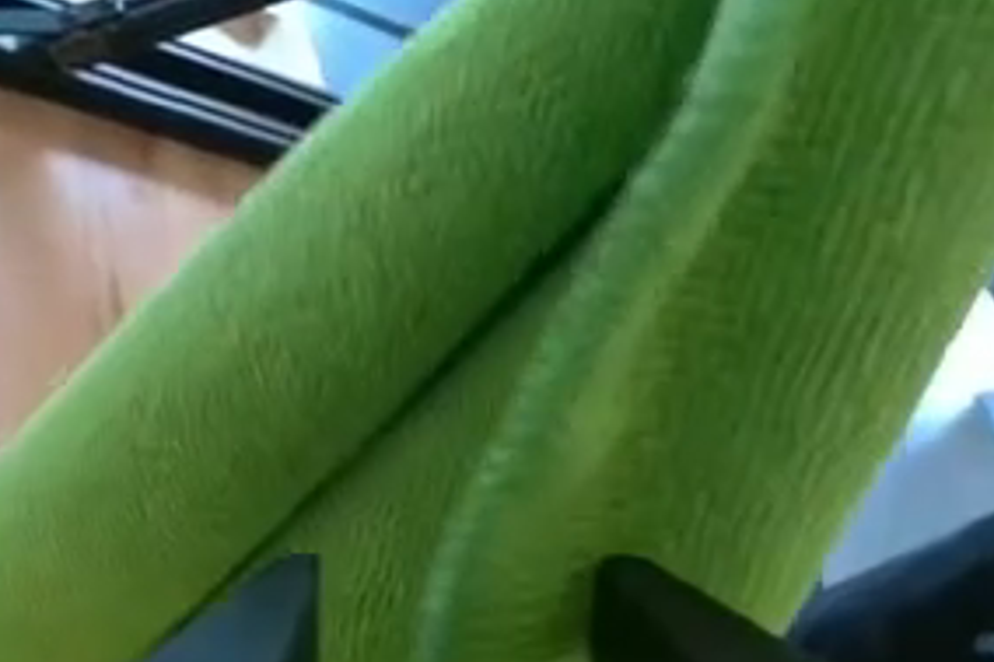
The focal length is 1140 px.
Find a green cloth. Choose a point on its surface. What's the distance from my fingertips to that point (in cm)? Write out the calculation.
Where the fingertips would meet: pixel (462, 607), depth ~ 11.0 cm
Green cloth: pixel (631, 327), depth ~ 10.0 cm
Ahead = object depth - fingertip depth = 10.0 - 11.0 = -1.0 cm
Right of the fingertips ~ 1.4 cm
Down from the fingertips ~ -2.6 cm
Distance = sqrt(ahead**2 + right**2 + down**2) = sqrt((-1.0)**2 + 1.4**2 + (-2.6)**2) = 3.1 cm
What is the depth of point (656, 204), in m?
0.10
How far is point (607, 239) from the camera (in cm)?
10.2
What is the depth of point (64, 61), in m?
0.58
